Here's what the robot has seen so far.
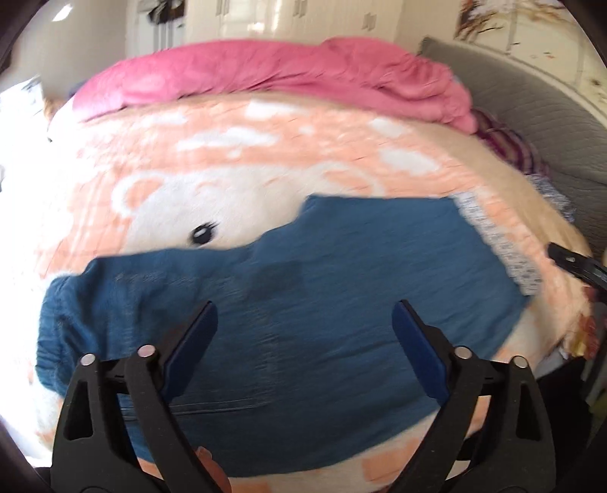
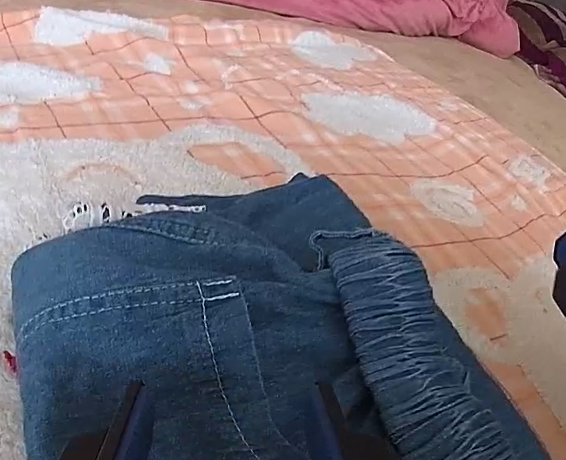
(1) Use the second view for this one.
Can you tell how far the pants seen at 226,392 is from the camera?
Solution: 0.138 metres
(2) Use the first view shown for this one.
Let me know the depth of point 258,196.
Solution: 0.265 metres
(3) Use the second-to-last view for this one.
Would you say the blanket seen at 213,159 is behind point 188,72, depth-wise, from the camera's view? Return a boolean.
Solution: false
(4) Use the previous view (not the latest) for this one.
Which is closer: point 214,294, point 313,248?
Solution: point 214,294
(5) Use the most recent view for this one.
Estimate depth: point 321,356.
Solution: 0.154 metres
